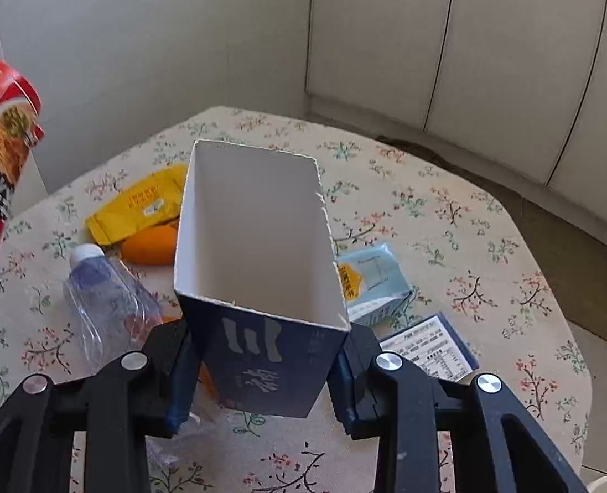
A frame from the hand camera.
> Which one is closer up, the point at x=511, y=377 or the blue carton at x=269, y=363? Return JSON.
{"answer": "blue carton at x=269, y=363"}
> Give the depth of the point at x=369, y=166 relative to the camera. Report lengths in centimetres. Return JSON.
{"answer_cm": 39}
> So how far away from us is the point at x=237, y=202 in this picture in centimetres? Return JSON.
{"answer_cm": 10}
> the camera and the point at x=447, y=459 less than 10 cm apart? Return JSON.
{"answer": false}
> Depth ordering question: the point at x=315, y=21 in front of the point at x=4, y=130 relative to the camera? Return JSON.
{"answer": false}
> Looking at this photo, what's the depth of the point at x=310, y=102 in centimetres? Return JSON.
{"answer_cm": 104}
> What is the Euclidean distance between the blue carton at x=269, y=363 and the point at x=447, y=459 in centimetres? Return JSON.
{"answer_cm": 18}
